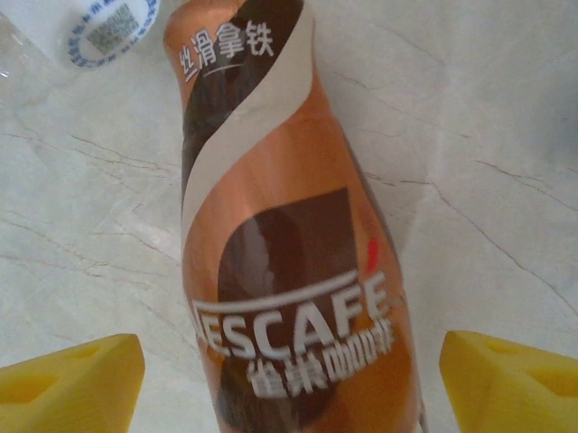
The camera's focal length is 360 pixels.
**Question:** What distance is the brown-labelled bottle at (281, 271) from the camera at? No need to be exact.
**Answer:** About 7 centimetres from the camera.

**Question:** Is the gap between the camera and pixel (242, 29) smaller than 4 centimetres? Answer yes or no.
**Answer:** no

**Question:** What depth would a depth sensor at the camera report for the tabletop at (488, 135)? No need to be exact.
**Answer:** Close to 11 centimetres.

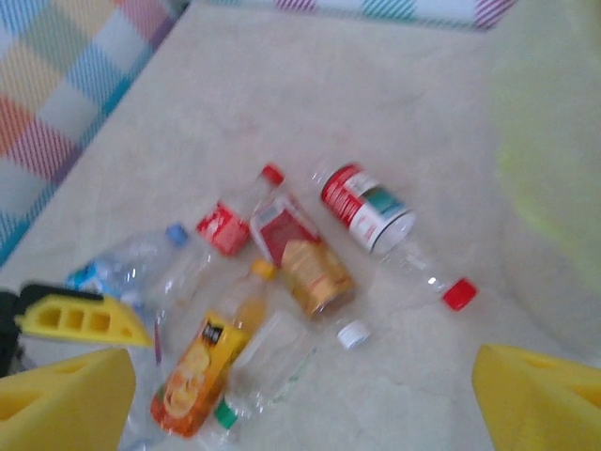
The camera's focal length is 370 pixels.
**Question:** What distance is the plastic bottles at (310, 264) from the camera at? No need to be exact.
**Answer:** About 39 centimetres from the camera.

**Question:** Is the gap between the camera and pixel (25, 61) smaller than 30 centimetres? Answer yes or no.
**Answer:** no

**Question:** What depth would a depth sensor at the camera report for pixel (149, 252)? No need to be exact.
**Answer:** Close to 49 centimetres.

